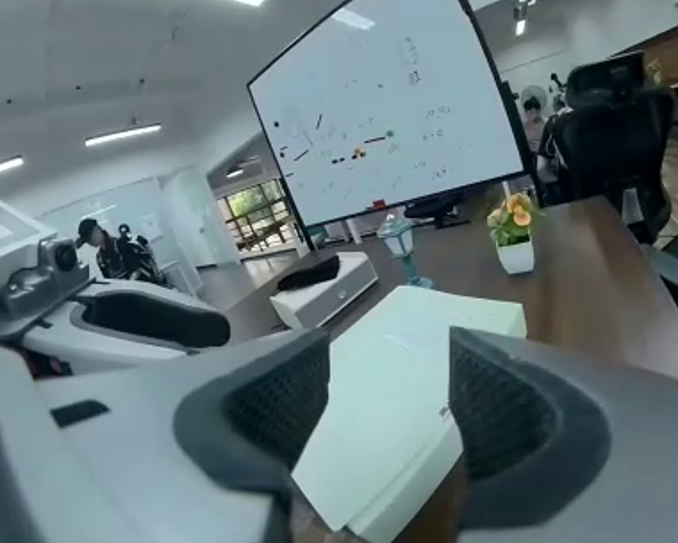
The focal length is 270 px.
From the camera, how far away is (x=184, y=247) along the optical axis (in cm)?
495.5

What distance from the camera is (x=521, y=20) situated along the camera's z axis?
7.918ft

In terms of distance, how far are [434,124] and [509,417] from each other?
3.230 feet

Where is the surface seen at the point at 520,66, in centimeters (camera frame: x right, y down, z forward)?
(290.9, -320.3, 288.1)

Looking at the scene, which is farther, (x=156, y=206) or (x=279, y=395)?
(x=156, y=206)

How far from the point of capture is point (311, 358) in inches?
3.74

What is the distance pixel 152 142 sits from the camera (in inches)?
168.31

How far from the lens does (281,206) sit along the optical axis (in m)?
4.964

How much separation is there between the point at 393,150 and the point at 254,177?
467.5cm

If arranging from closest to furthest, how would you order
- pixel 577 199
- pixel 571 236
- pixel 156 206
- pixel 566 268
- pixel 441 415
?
1. pixel 441 415
2. pixel 566 268
3. pixel 571 236
4. pixel 577 199
5. pixel 156 206

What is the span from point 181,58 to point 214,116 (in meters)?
1.265

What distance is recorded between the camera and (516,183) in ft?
7.962

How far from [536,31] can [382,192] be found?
4559mm

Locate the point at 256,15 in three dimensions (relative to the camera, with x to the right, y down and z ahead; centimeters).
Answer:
(-134.3, -340.2, 264.3)

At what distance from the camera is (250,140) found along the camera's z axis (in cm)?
402.9

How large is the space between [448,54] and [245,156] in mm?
4936

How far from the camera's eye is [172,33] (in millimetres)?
2396

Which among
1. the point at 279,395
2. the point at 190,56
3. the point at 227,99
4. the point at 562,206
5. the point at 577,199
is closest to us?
the point at 279,395

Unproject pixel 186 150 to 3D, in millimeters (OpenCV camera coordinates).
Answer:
(-3115, -2194, 4736)

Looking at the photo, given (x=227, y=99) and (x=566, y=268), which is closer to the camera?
(x=566, y=268)

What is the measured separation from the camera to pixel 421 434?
0.799 ft

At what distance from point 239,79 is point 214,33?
0.813m

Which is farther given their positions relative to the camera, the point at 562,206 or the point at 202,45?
the point at 202,45
